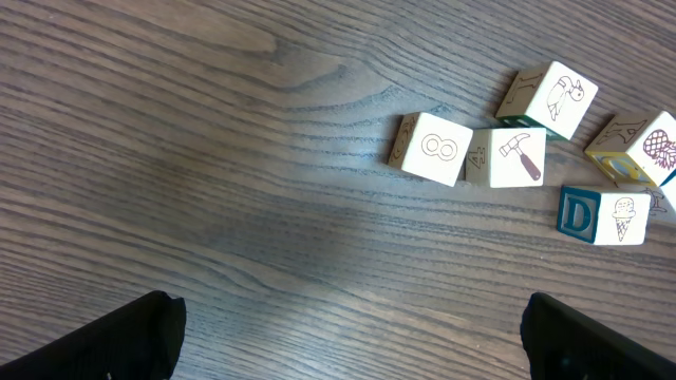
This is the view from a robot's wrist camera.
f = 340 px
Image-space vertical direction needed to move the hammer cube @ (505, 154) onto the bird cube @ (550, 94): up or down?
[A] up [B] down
[A]
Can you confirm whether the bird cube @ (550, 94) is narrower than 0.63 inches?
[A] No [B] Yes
[A]
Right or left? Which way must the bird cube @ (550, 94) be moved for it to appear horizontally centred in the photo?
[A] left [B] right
[A]
